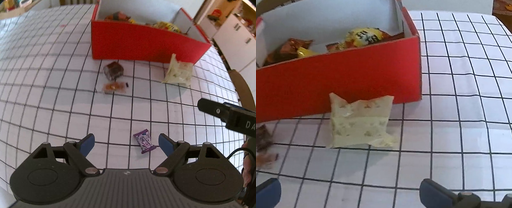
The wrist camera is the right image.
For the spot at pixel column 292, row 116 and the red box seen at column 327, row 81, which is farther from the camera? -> spot at pixel column 292, row 116
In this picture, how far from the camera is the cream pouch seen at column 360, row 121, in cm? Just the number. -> 24.0
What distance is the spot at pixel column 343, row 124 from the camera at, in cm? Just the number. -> 23.9
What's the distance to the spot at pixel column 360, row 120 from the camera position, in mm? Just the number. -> 240
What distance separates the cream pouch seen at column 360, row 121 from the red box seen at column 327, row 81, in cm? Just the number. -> 6.5
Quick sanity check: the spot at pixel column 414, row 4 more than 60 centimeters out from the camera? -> Yep.
